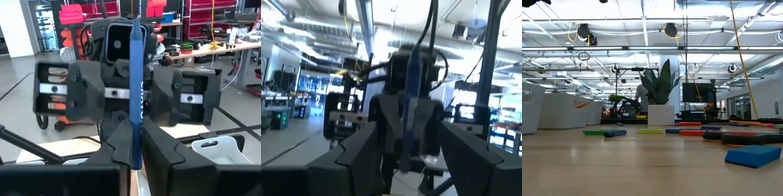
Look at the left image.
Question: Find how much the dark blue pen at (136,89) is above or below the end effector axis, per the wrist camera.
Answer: 25 mm up

